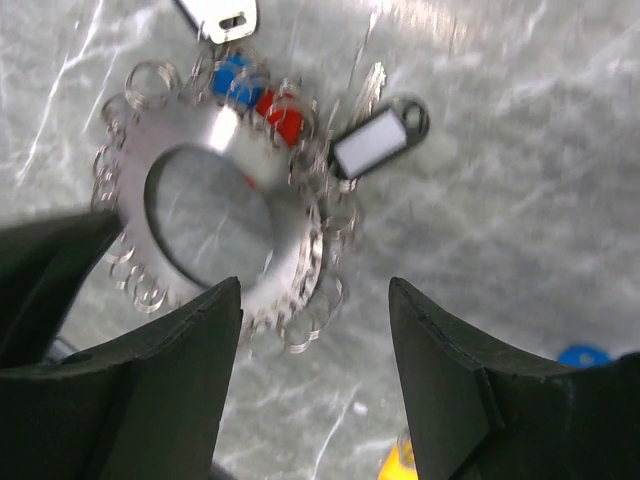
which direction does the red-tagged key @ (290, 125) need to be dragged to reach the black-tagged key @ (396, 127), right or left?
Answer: right
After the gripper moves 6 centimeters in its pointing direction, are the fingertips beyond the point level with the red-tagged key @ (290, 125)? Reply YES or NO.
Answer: NO.
